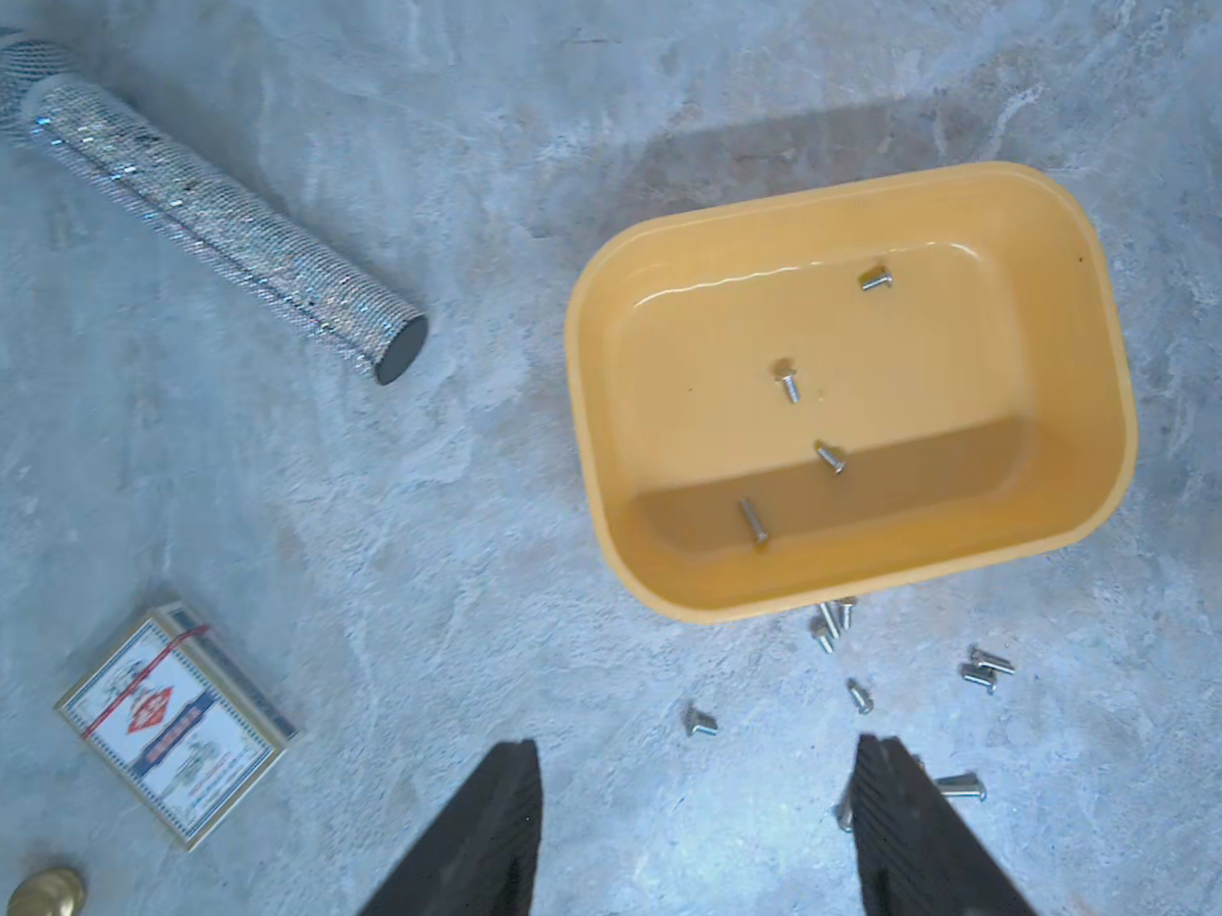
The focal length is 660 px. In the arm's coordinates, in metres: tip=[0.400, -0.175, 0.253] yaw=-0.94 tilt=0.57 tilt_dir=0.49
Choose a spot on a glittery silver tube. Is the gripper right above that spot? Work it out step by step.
Glittery silver tube: at (32, 95)
Going straight down, the gripper lands at: (669, 538)
Gap right in the image ≈ -0.275 m
Gap up in the image ≈ 0.187 m
Image right, in the arm's axes = (cos(yaw), sin(yaw)) = (cos(-0.94), sin(-0.94)) = (0.590, -0.808)
Image up, in the arm's axes = (-sin(yaw), cos(yaw)) = (0.808, 0.590)
Move = gap right × image right + gap up × image up = -0.275 × (0.590, -0.808) + 0.187 × (0.808, 0.590) = (-0.011, 0.333) m
Target = tip + move = (0.400, -0.175) + (-0.011, 0.333) = (0.389, 0.158) m
Length of the move = √((-0.011)² + 0.333²) = 0.333 m
Lined up (within 0.02 m)? 0.333 ≥ 0.02, so no
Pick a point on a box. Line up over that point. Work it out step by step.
Box: at (170, 712)
Going straight down, the gripper lands at: (669, 538)
Gap right in the image ≈ -0.222 m
Gap up in the image ≈ -0.065 m
Image right, in the arm's axes = (cos(yaw), sin(yaw)) = (cos(-0.94), sin(-0.94)) = (0.590, -0.808)
Image up, in the arm's axes = (-sin(yaw), cos(yaw)) = (0.808, 0.590)
Move = gap right × image right + gap up × image up = -0.222 × (0.590, -0.808) + (-0.065) × (0.808, 0.590) = (-0.183, 0.141) m
Target = tip + move = (0.400, -0.175) + (-0.183, 0.141) = (0.217, -0.034) m
Length of the move = √((-0.183)² + 0.141²) = 0.231 m
Lined up before moving (within 0.02 m)? 0.231 ≥ 0.02, so no
